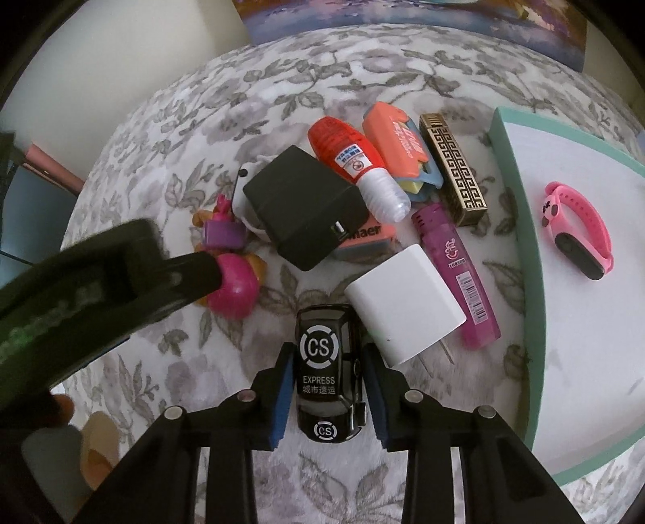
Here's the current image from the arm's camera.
breadth of the black charger (mm):
39
the black charger depth (mm):
97
